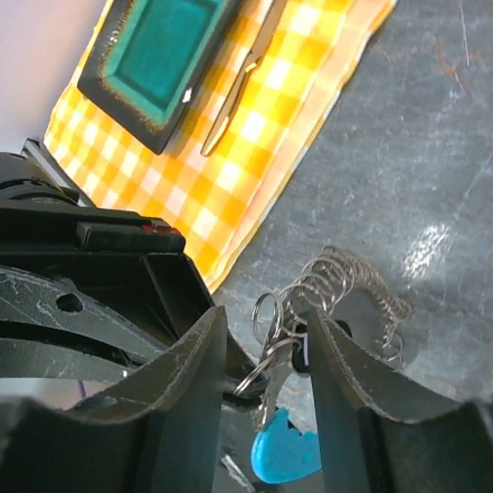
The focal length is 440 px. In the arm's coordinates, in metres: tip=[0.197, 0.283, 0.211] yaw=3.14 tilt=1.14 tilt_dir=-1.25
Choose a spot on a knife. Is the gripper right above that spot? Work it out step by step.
Knife: pixel (264, 39)
Spot straight below the gripper: (429, 321)
Offset right in the picture ≈ -0.131 m
Offset up in the picture ≈ 0.269 m
Picture right, in the arm's axes = (cos(yaw), sin(yaw)) = (cos(3.14), sin(3.14)) = (-1.000, 0.002)
Picture up, in the arm's axes = (-sin(yaw), cos(yaw)) = (-0.002, -1.000)
Move = offset right × picture right + offset up × picture up = -0.131 × (-1.000, 0.002) + 0.269 × (-0.002, -1.000) = (0.130, -0.269) m
Goal = tip + move = (0.197, 0.283) + (0.130, -0.269) = (0.327, 0.014) m
Distance to move = √(0.130² + (-0.269)²) = 0.299 m
Lined up (within 0.02 m)? 0.299 ≥ 0.02, so no
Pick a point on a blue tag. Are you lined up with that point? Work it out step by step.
Blue tag: pixel (283, 453)
Spot straight below the gripper: (429, 321)
Offset right in the picture ≈ -0.032 m
Offset up in the picture ≈ -0.061 m
Picture right, in the arm's axes = (cos(yaw), sin(yaw)) = (cos(3.14), sin(3.14)) = (-1.000, 0.002)
Picture up, in the arm's axes = (-sin(yaw), cos(yaw)) = (-0.002, -1.000)
Move = offset right × picture right + offset up × picture up = -0.032 × (-1.000, 0.002) + (-0.061) × (-0.002, -1.000) = (0.032, 0.061) m
Goal = tip + move = (0.197, 0.283) + (0.032, 0.061) = (0.229, 0.344) m
Distance to move = √(0.032² + 0.061²) = 0.069 m
Lined up (within 0.02 m)? 0.069 ≥ 0.02, so no
